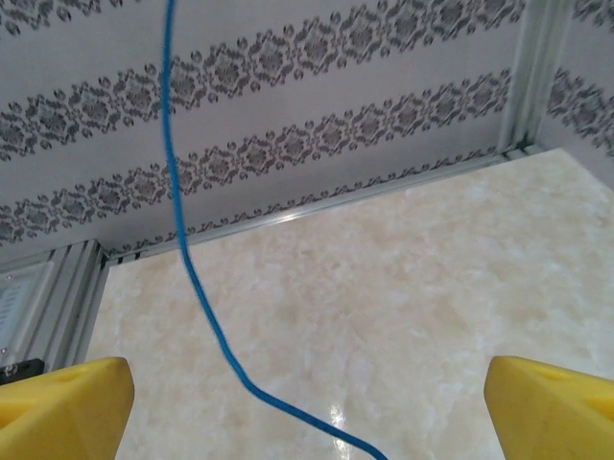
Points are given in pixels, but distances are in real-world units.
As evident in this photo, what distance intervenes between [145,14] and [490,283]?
499 millimetres

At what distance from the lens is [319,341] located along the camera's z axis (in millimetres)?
419

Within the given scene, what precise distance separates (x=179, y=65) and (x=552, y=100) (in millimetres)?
522

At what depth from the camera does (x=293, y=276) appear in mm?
491

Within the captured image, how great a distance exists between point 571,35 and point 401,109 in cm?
22.7

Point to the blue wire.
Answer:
(195,280)

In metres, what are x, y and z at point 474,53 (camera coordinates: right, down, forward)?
(0.234, -0.253, 0.523)

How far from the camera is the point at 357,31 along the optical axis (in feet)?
1.572

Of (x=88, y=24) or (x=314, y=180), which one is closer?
(x=88, y=24)

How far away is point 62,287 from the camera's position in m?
0.562

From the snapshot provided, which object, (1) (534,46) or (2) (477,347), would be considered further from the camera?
(1) (534,46)

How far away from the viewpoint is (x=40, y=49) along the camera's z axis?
432 mm

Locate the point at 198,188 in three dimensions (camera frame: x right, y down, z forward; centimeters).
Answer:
(-17.4, -7.3, 60.0)

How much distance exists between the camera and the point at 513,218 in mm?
483

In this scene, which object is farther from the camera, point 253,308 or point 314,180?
point 314,180

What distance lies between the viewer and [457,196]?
0.531 metres

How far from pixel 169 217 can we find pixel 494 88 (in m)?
0.552

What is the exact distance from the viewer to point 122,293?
0.530 m
